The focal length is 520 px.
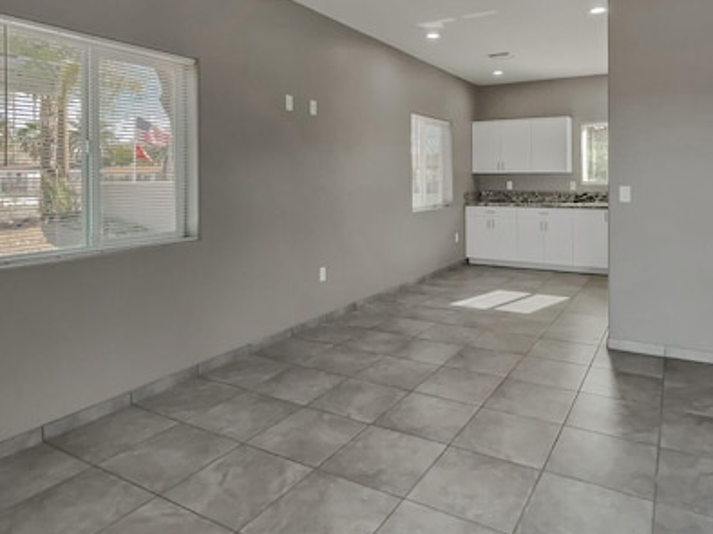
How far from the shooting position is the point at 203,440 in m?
2.76

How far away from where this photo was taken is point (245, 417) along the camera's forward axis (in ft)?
9.83

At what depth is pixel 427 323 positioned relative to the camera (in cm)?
464

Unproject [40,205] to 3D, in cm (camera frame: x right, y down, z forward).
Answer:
(-159, -33, 287)

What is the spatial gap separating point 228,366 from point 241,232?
0.94 m

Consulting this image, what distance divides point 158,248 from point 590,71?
232 inches

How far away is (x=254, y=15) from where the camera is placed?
3799 mm

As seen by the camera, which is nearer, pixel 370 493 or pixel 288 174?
pixel 370 493

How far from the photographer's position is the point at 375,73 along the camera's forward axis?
524 cm

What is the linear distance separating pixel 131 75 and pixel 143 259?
110 centimetres

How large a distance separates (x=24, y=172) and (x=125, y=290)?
2.60ft

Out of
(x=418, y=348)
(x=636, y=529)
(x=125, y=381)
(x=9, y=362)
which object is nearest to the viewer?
(x=636, y=529)

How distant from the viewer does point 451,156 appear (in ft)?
23.4

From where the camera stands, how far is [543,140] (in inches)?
277

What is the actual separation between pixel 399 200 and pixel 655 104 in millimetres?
2925

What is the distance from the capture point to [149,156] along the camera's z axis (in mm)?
3361

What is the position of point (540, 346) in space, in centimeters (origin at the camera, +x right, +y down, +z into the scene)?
(142, 61, 389)

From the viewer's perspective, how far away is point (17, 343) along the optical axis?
9.04 ft

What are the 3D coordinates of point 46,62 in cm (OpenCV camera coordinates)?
(-156, -105, 283)

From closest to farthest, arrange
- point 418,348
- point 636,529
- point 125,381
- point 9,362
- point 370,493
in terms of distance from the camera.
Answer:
point 636,529, point 370,493, point 9,362, point 125,381, point 418,348

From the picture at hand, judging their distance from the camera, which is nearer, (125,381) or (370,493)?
(370,493)

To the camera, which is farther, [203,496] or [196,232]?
[196,232]

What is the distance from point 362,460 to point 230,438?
72 centimetres
